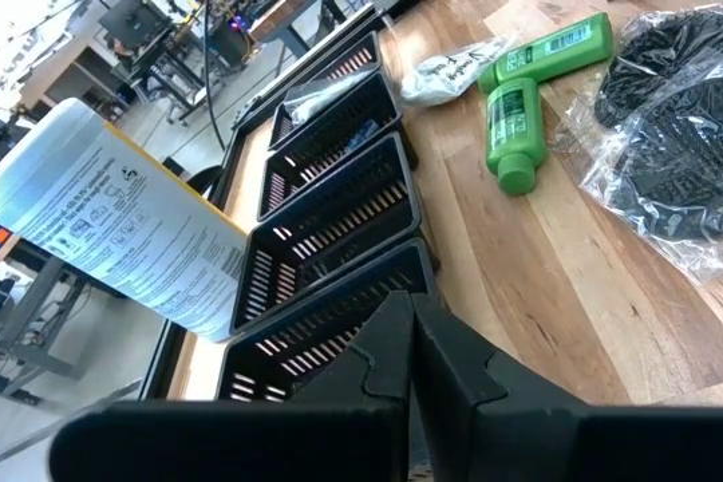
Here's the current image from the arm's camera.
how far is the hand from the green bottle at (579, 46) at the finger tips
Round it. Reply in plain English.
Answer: From the end effector fingertips to the green bottle at (579, 46) it is 29 centimeters.
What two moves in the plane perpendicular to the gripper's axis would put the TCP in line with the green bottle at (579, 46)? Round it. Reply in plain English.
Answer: In the gripper's frame, pointing the fingers straight at the green bottle at (579, 46) calls for a shift of 14 centimeters to the right and 8 centimeters up.
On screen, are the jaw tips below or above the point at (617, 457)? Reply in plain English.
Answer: The jaw tips appear above the point at (617, 457) in the photo.
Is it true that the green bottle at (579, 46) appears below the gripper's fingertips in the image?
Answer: No.
